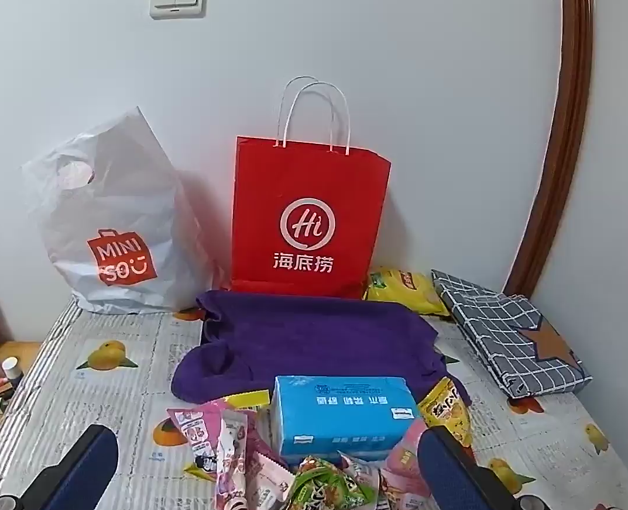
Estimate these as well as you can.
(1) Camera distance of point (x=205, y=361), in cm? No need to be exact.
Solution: 41 centimetres
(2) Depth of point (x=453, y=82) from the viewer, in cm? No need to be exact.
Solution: 60 centimetres
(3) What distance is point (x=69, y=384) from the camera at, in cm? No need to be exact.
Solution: 36 centimetres
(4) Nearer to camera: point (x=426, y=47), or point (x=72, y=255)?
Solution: point (x=72, y=255)
